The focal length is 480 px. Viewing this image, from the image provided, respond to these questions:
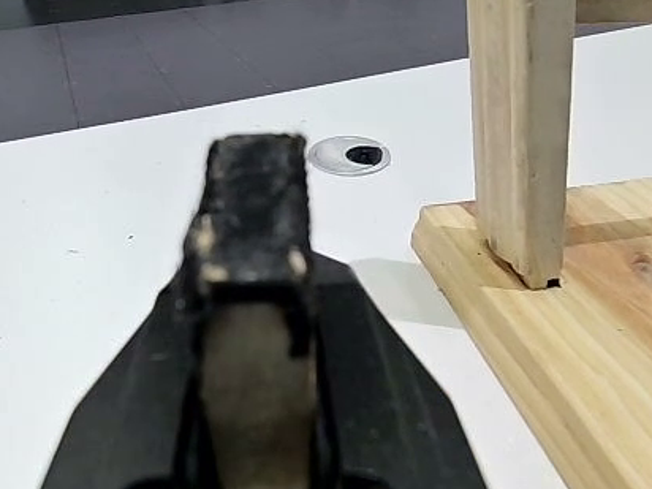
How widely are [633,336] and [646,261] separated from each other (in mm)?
51

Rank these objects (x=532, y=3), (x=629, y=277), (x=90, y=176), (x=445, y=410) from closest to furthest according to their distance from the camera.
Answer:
(x=445, y=410) → (x=532, y=3) → (x=629, y=277) → (x=90, y=176)

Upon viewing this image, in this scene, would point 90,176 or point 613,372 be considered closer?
point 613,372

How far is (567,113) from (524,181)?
2.6 cm

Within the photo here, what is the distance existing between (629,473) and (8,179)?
14.65 inches

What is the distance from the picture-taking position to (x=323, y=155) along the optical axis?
352 millimetres

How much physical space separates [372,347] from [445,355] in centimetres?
14.8

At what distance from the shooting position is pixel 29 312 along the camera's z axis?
222 mm

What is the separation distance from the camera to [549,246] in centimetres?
19.5

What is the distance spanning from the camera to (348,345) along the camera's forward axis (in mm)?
67

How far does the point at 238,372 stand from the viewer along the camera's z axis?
5.8cm

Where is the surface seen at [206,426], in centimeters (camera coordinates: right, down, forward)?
(-1.6, 2.4, 6.1)

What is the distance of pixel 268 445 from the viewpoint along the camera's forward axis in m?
0.064

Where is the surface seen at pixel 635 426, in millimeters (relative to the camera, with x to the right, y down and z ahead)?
(96, 57, 154)

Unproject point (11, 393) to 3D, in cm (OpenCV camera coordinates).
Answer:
(-12.8, 6.1, 18.7)

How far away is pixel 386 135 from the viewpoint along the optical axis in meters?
0.379

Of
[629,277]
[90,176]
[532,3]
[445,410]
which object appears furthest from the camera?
[90,176]

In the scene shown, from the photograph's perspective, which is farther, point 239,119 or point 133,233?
point 239,119

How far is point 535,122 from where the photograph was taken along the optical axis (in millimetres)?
170

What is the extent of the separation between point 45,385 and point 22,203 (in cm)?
15.8

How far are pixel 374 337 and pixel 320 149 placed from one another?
304mm

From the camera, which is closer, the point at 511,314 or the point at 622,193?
the point at 511,314

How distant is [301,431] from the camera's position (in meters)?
0.063
